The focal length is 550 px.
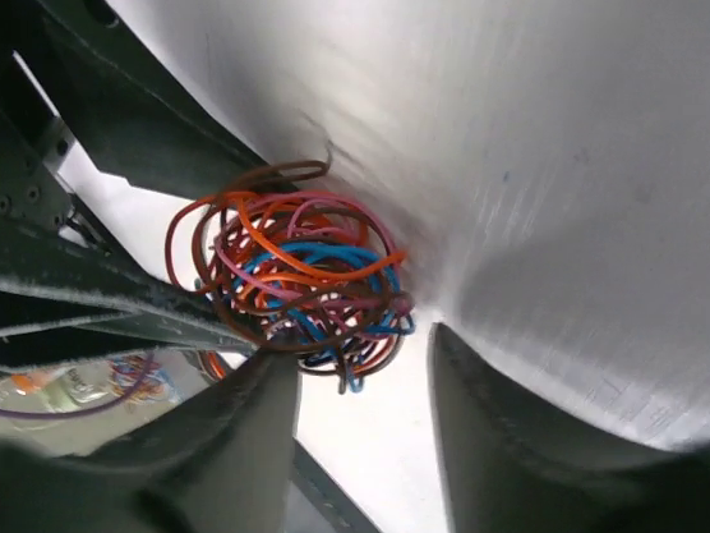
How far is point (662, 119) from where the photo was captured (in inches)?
3.28

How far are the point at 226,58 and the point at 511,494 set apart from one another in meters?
0.16

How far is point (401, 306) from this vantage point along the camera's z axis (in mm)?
156

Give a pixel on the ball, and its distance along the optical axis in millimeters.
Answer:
[294,283], 149 millimeters

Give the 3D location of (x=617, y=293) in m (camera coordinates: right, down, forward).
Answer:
(0.052, 0.005, 0.107)

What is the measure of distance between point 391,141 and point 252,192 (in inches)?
2.00

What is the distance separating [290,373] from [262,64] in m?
0.09

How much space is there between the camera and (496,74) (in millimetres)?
102

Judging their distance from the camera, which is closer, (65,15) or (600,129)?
(600,129)

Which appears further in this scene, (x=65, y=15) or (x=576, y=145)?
(x=65, y=15)

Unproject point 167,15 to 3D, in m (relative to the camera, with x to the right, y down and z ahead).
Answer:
(-0.065, -0.087, 0.192)

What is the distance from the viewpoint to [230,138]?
0.16m

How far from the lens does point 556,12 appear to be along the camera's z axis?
3.43 inches

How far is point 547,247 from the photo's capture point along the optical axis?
0.378ft

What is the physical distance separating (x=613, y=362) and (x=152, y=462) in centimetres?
9.6

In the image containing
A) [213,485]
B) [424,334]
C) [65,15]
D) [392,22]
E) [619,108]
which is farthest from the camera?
[424,334]

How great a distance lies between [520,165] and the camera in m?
0.11

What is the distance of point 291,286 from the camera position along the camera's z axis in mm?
150
